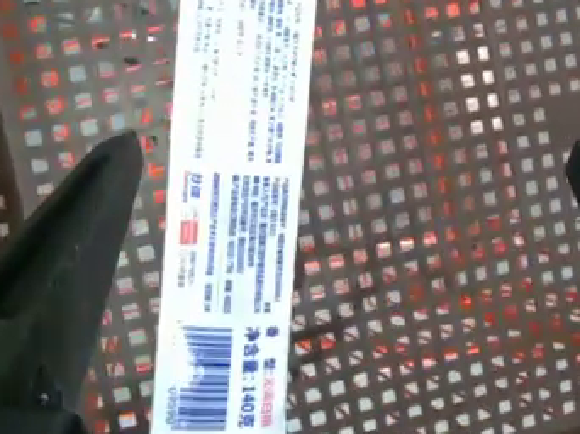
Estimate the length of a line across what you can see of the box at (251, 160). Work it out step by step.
True size ≈ 4.1 cm
Opposite edges: (170, 155), (302, 164)
Size in the image = √((302 - 170)² + (164 - 155)²) = 132 px
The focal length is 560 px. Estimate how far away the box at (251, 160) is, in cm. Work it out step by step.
Depth = focal length · true size / size in the image = 560 · 4.1 / 132 = 17.4 cm
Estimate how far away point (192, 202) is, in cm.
17.1
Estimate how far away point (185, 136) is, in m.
0.171
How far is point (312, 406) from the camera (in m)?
0.244
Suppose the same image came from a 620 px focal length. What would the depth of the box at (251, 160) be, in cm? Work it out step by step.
Depth = focal length · true size / size in the image = 620 · 4.1 / 132 = 19.3 cm
